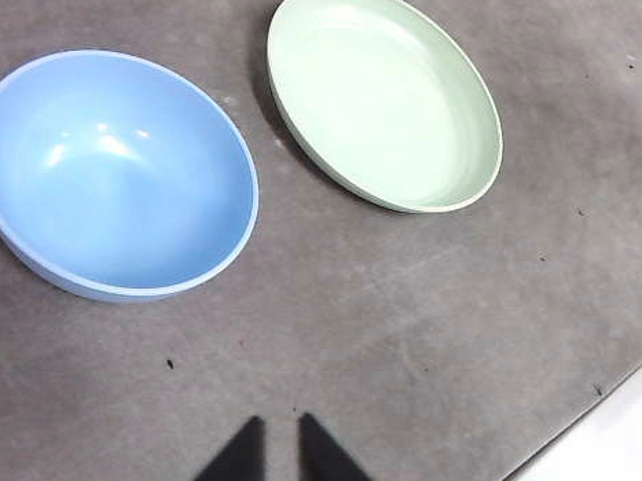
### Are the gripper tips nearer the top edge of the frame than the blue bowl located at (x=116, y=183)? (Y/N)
N.

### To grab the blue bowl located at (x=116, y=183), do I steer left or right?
Left.

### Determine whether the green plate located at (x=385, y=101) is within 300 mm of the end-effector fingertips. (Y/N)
N.

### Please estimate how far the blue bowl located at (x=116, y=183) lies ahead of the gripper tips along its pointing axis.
About 24.2 cm.

